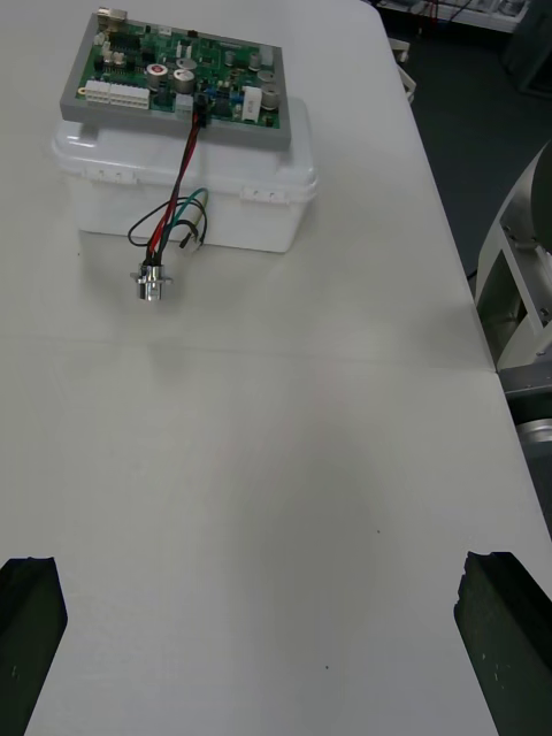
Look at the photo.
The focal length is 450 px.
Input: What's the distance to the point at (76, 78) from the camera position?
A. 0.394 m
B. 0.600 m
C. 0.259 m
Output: A
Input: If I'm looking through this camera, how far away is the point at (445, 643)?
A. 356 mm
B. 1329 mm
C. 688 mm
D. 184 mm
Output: A
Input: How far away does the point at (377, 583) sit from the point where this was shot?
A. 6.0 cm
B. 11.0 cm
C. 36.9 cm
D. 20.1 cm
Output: C
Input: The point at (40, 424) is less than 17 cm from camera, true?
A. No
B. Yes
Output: A
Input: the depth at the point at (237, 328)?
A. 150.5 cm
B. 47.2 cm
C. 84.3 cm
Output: B
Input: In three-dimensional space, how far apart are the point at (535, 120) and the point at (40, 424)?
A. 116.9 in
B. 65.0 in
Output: A
